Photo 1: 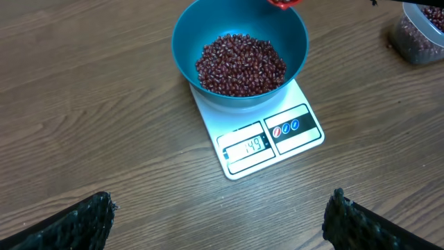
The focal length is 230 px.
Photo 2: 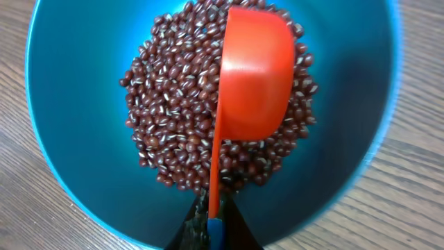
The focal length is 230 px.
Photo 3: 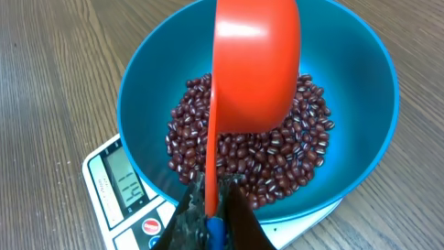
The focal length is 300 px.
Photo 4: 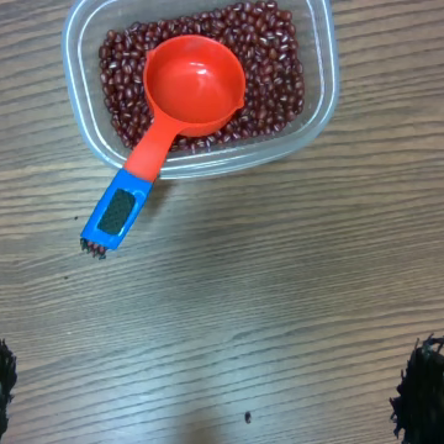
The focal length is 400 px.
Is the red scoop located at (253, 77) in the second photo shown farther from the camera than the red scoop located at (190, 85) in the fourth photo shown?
No
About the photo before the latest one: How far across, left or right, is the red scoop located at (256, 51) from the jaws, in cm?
1.2 centimetres right
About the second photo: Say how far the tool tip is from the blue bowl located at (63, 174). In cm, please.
8.0 centimetres
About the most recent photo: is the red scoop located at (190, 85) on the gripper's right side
No
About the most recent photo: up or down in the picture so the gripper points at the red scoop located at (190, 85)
Up
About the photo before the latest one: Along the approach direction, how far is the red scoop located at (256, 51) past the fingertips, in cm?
2.1 centimetres
